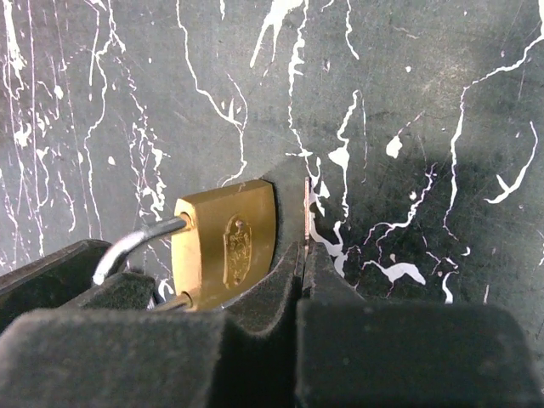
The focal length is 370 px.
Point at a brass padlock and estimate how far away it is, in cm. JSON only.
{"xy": [223, 242], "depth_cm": 13.8}
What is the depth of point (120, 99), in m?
0.181
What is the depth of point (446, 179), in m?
0.125
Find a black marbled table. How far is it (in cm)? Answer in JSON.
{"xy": [492, 127], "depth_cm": 11.4}
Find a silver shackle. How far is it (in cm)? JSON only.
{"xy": [135, 242], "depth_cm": 12.1}
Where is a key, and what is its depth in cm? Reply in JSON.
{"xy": [308, 211], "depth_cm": 15.2}
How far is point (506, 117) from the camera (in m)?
0.111
